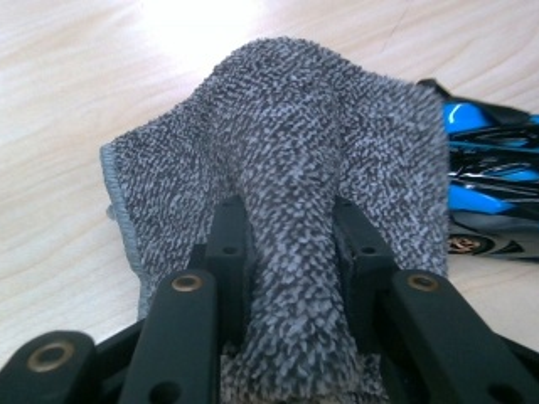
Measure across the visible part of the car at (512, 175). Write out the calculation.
Actual span ≈ 6.3 cm
Opposite edges: (508, 255), (517, 109)
Apparent span = √((517 - 508)² + (255 - 109)²) = 146 px
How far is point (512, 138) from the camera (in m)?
0.15
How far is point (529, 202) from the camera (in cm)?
13.9
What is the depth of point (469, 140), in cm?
15.2
